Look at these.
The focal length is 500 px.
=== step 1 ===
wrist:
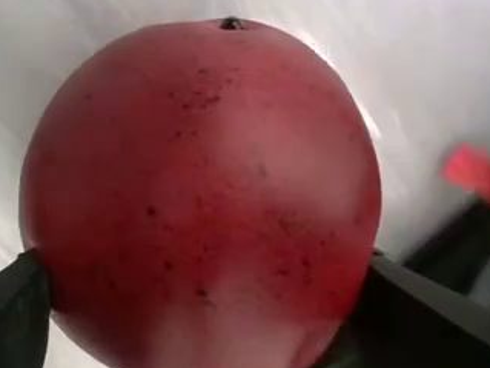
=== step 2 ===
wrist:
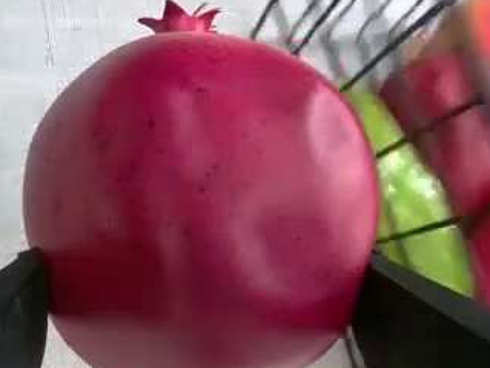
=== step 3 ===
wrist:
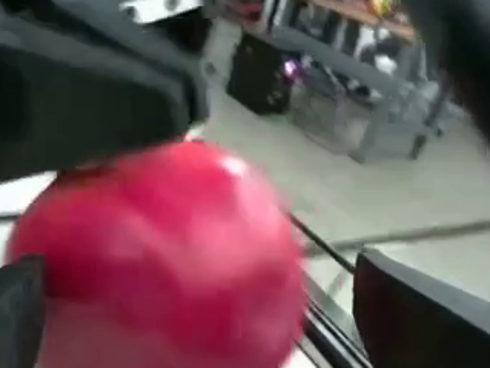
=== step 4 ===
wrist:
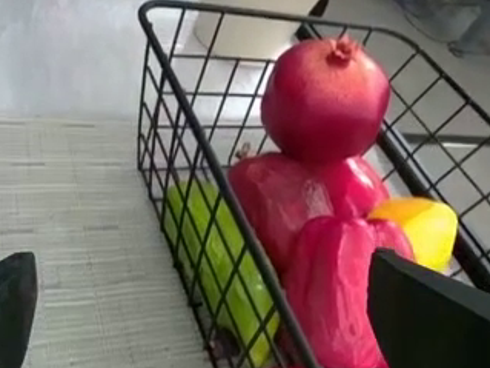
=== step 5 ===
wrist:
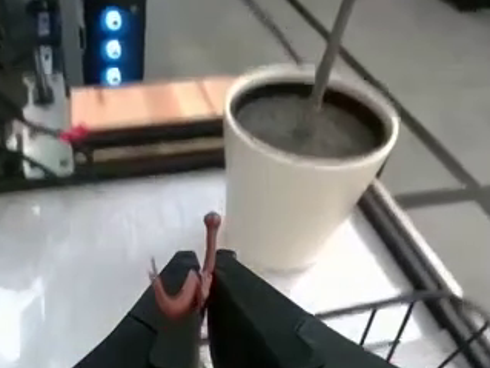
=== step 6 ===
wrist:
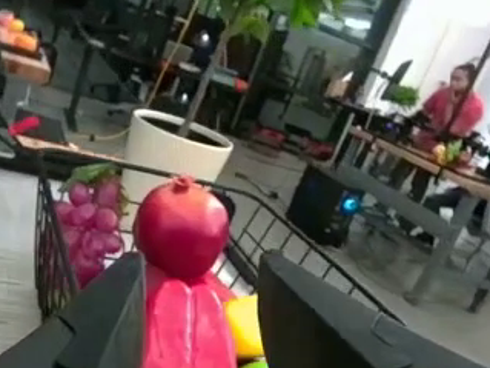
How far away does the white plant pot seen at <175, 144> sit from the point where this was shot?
roughly 558 millimeters
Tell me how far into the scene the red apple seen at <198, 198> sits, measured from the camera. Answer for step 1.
roughly 81 millimeters
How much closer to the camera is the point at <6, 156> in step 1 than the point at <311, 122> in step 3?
3580 millimeters
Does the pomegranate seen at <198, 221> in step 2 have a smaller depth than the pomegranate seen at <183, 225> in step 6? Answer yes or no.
yes
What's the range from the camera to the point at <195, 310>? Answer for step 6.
roughly 303 millimeters
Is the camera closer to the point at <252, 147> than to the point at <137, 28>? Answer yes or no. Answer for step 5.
yes
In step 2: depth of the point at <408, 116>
roughly 219 millimeters
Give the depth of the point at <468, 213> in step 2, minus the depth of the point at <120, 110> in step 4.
-182 millimeters
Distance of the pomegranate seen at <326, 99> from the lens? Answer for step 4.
roughly 308 millimeters
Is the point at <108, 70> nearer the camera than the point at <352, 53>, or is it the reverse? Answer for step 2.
the point at <108, 70>
